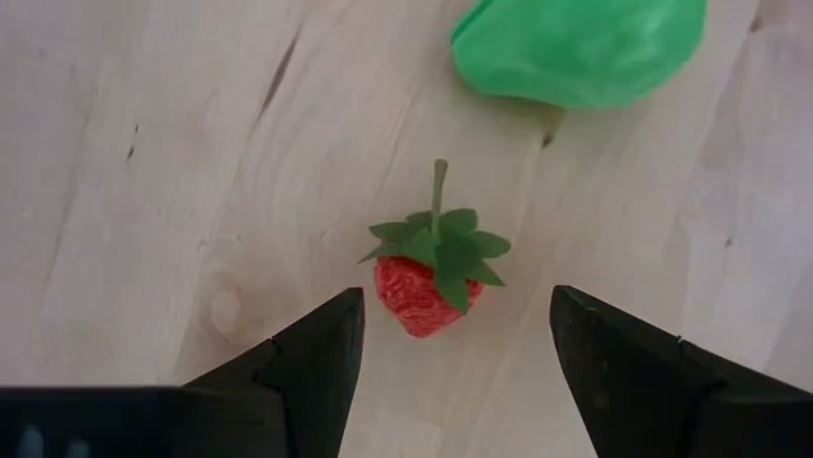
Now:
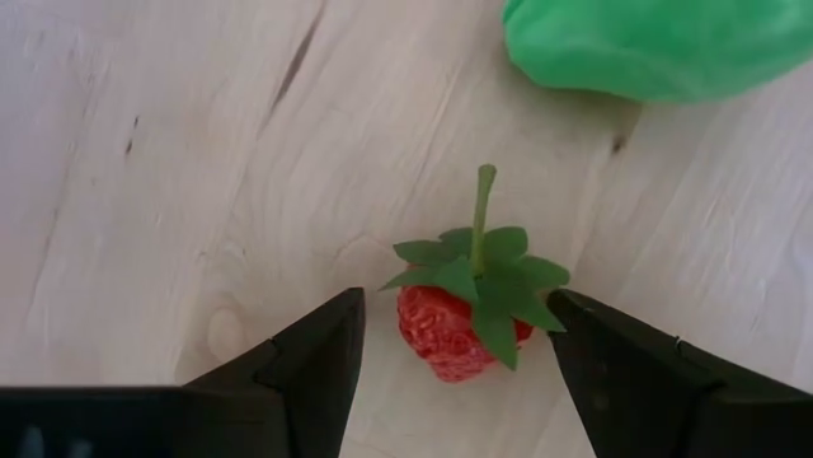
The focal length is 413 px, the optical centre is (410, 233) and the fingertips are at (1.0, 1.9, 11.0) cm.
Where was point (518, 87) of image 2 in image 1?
[466, 94]
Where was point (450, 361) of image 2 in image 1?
[418, 315]
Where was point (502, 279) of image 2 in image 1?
[456, 248]
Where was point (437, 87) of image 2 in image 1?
[400, 96]
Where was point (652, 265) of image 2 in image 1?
[576, 234]
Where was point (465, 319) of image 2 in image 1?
[429, 280]
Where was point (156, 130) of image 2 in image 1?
[154, 136]
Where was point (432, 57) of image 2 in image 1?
[396, 71]
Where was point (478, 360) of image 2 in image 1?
[440, 312]
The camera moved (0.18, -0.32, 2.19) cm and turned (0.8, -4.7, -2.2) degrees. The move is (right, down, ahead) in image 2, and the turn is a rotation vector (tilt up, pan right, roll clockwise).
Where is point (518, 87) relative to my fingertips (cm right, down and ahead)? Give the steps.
In image 1: (466, 94)
Lens distortion: small, but the point shifts too little to triangulate reliably
Depth by eye: about 10.2 cm
Right of the camera = (x - centre x) * depth / focal length = (518 - 410) * 10.2 / 413 = 2.7 cm
Down from the camera = (y - centre y) * depth / focal length = (87 - 233) * 10.2 / 413 = -3.6 cm
From the fingertips = (right, down, depth) - fingertips = (2.7, -3.6, 10.2) - (1.0, 1.9, 11.0) = (1.7, -5.5, -0.8) cm
Would closing now pinch that exact spot? no
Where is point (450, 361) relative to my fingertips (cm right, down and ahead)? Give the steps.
In image 1: (418, 315)
Lens distortion: small
Without the rotation = (418, 315) rotated by (-0.8, 4.7, 2.2) degrees = (449, 322)
Disparity in y = 322 - 361 = -39 px
Pixels from centre = 322 - 233 = 89 px
Depth = (focal length * move down - pixels from centre * move ahead) / disparity = (413 * (-0.32) - 89 * 2.19) / (-39) = (-132.16 - 194.91) / (-39) = -327.07 / (-39) = 8.4 cm
Right of the camera = (x - centre x) * depth / focal length = (450 - 410) * 8.4 / 413 = 0.8 cm
Down from the camera = (y - centre y) * depth / focal length = (361 - 233) * 8.4 / 413 = 2.6 cm
From the fingertips = (right, down, depth) - fingertips = (0.8, 2.6, 8.4) - (1.0, 1.9, 11.0) = (-0.2, 0.7, -2.6) cm
Would closing now pinch that exact spot? maybe
